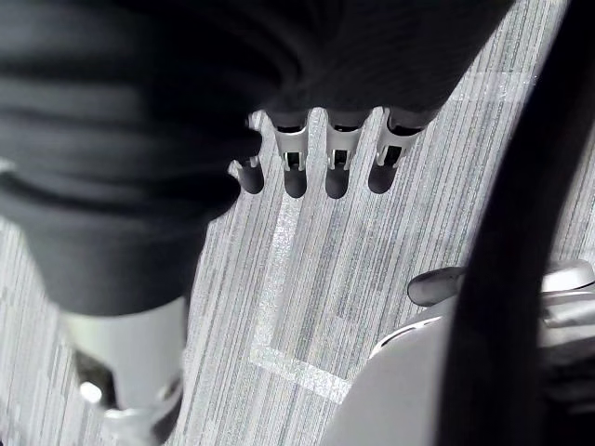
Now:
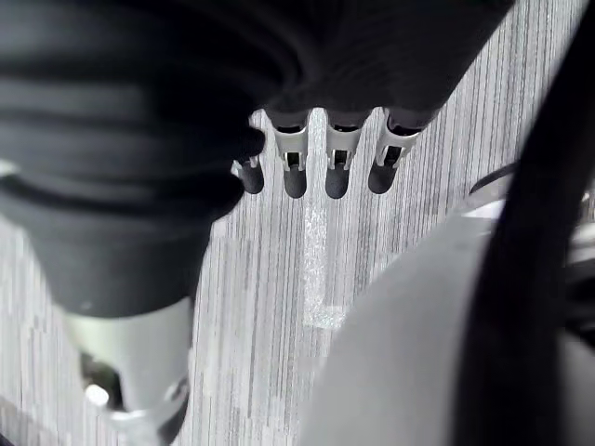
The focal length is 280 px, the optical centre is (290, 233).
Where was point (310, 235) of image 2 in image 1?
[270, 279]
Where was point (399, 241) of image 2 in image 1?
[346, 305]
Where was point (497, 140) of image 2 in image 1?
[444, 238]
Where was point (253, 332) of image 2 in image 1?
[202, 356]
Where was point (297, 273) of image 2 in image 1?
[252, 311]
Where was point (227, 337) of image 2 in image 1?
hidden
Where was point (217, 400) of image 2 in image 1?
hidden
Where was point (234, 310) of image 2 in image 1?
[189, 332]
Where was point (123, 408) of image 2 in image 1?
on the gripper
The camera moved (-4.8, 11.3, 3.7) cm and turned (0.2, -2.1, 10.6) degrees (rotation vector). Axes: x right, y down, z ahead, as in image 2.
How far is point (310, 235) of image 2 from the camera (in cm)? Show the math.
Match in image 1: (270, 279)
Lens distortion: small
Corrected for the turn = (270, 279) rotated by (-0.2, 2.1, -10.6) degrees = (289, 282)
Shift in y = 282 - 235 = 47 px
Pixels from centre = 282 - 233 = 49 px
Depth = (focal length * move down - pixels from centre * move ahead) / shift = (280 * 11.3 - 49 * 3.7) / 47 = (3164 - 181.3) / 47 = 2982.7 / 47 = 63.5 cm
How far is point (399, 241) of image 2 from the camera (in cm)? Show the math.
Match in image 1: (346, 305)
Lens distortion: small
Corrected for the turn = (346, 305) rotated by (-0.2, 2.1, -10.6) degrees = (369, 294)
Shift in y = 294 - 241 = 53 px
Pixels from centre = 294 - 233 = 61 px
Depth = (focal length * move down - pixels from centre * move ahead) / shift = (280 * 11.3 - 61 * 3.7) / 53 = (3164 - 225.7) / 53 = 2938.3 / 53 = 55.4 cm
